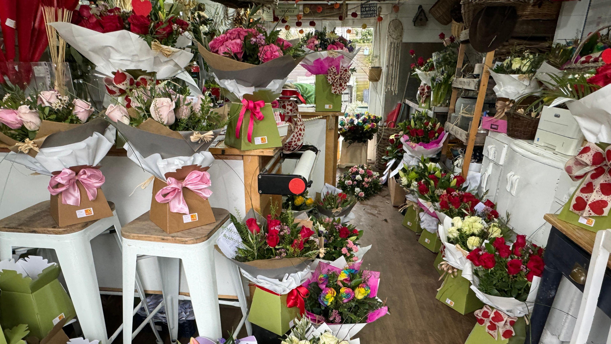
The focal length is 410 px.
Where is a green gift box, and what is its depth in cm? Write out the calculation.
Location: (258, 129)
Endpoints: (227, 125), (279, 134)
Size in the image = √((279 - 227)² + (134 - 125)²) = 53 px
Physical size ≈ 18.6 cm
Distance from the camera = focal length · physical size / size in the image = 410 · 18.6 / 53 = 143.9 cm
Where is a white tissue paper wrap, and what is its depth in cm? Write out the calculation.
Location: (121, 51)
Endpoints: (50, 24), (183, 67)
Size in the image = √((183 - 50)² + (67 - 24)²) = 140 px
Physical size ≈ 47.3 cm
Distance from the camera = focal length · physical size / size in the image = 410 · 47.3 / 140 = 138.5 cm
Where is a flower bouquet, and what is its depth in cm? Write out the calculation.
Location: (506, 284)
Endpoints: (501, 338), (518, 235)
Size in the image = √((518 - 501)² + (338 - 235)²) = 104 px
Physical size ≈ 39.5 cm
Distance from the camera = focal length · physical size / size in the image = 410 · 39.5 / 104 = 155.7 cm
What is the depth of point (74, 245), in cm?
132.3
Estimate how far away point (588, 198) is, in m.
1.162
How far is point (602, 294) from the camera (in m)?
1.038
